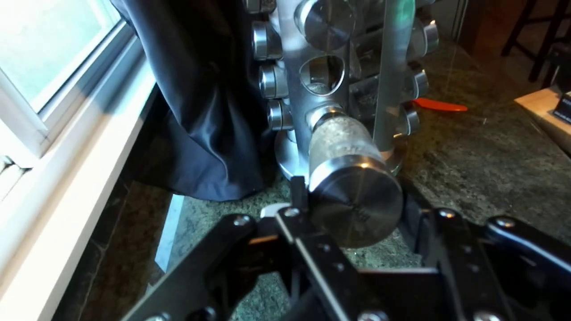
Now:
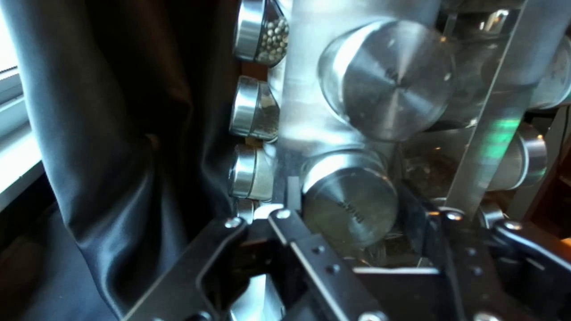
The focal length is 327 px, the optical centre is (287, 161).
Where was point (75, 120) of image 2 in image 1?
[172, 61]
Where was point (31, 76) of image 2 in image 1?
[147, 42]
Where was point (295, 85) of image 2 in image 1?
[285, 21]
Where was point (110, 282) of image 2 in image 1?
[213, 147]
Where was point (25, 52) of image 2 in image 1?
[142, 29]
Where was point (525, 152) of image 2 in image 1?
[424, 33]
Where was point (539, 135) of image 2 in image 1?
[432, 22]
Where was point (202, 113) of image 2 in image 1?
[240, 40]
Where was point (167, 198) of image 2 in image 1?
[230, 100]
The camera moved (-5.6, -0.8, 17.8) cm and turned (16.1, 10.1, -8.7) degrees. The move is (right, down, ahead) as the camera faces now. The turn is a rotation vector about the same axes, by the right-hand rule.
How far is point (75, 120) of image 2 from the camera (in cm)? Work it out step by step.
Same point in image 1: (172, 61)
Lens distortion: small
Corrected for the turn = (172, 61) rotated by (-16.1, -10.1, 8.7) degrees = (121, 131)
Parallax in x = 121 - 75 = 46 px
Pixels from centre = 121 - 287 = -166 px
Depth = (focal length × move right - pixels from centre × move ahead) / parallax = (327 × (-5.6) - (-166) × 17.8) / 46 = (-1831.2 - (-2954.8)) / 46 = 1123.6 / 46 = 24.4 cm
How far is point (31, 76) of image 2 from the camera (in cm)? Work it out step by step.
Same point in image 1: (147, 42)
Lens distortion: small
Corrected for the turn = (147, 42) rotated by (-16.1, -10.1, 8.7) degrees = (100, 109)
Parallax in x = 100 - 31 = 69 px
Pixels from centre = 100 - 287 = -187 px
Depth = (focal length × move right - pixels from centre × move ahead) / parallax = (327 × (-5.6) - (-187) × 17.8) / 69 = (-1831.2 - (-3328.6)) / 69 = 1497.4 / 69 = 21.7 cm
